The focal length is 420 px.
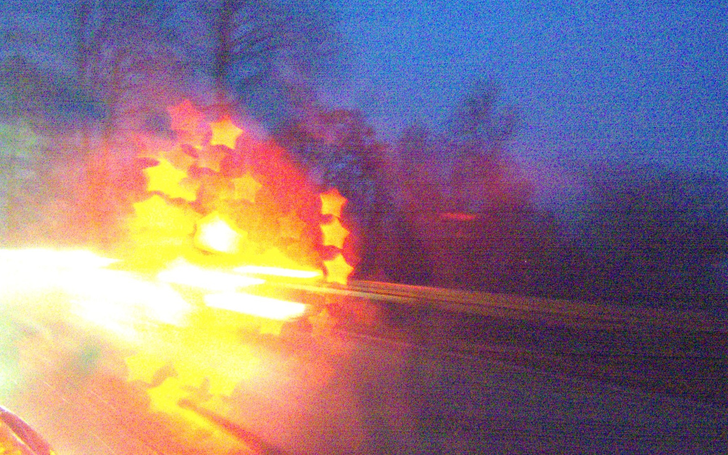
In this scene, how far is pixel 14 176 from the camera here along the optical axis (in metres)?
38.9

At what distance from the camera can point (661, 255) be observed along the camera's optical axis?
27.7 m

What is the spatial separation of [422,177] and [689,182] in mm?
25221

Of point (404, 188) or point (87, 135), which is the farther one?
point (404, 188)

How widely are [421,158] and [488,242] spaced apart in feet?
43.5

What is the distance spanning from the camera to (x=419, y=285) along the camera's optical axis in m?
6.48

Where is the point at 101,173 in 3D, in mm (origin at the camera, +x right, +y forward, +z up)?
(-16244, 25359, 3232)

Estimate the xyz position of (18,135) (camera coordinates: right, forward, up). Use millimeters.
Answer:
(-33257, 39285, 8618)

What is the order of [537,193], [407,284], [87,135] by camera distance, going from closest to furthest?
1. [407,284]
2. [87,135]
3. [537,193]

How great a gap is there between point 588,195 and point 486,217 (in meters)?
11.2

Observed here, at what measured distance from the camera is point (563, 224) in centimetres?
5985

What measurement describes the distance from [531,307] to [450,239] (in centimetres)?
1386

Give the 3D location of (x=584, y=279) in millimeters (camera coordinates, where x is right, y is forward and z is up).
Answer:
(14017, 26716, -3229)

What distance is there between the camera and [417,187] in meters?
44.8

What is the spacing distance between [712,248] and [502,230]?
58.5 ft

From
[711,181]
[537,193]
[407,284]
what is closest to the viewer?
[407,284]

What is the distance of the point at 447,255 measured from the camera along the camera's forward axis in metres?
46.1

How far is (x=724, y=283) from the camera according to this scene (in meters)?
22.2

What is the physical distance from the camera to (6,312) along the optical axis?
8189 millimetres

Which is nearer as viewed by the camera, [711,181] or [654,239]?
[654,239]

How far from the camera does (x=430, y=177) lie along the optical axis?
4485 cm

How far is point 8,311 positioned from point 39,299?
5.79 feet

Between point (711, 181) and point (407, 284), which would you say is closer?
point (407, 284)
